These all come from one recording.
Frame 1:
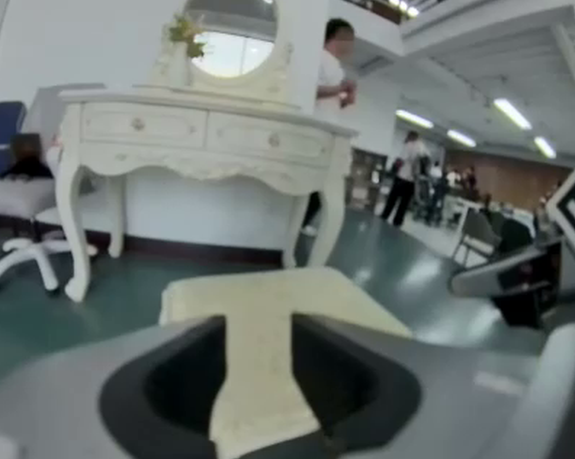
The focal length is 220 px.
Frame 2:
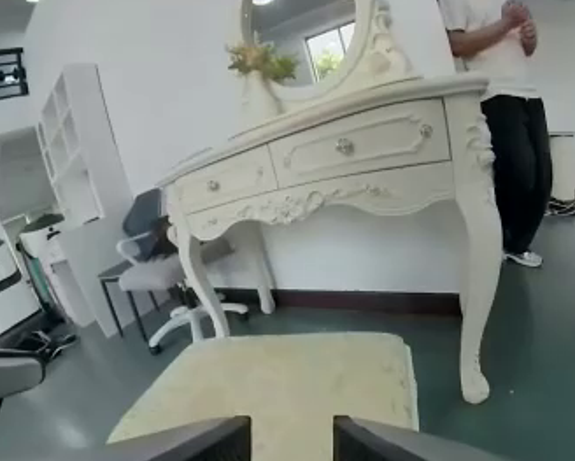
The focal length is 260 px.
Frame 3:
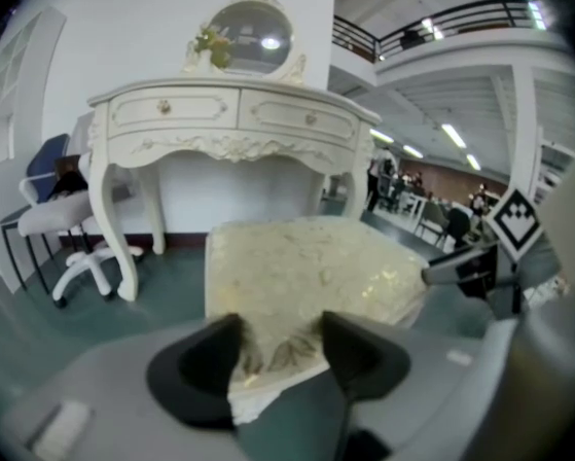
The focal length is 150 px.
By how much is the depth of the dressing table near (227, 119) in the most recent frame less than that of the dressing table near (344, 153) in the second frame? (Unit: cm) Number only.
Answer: 19.5
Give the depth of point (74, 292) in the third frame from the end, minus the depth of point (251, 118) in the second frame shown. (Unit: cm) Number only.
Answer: -40.4
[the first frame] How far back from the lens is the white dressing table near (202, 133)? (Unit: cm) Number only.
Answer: 55.4
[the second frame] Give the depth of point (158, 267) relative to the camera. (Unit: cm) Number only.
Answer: 101.9
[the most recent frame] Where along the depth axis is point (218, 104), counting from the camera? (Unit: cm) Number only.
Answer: 32.5
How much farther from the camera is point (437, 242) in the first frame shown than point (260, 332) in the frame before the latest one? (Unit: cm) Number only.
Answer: 277.0
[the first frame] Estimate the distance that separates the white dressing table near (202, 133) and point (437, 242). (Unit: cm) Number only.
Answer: 462.4
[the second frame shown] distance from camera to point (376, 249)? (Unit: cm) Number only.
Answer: 100.7
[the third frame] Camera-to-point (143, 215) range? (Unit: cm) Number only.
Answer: 68.0
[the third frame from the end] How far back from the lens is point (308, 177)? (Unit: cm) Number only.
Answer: 66.4
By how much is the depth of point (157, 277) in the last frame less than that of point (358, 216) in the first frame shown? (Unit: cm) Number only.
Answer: 237.6
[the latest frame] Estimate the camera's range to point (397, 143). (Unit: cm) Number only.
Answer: 461.7
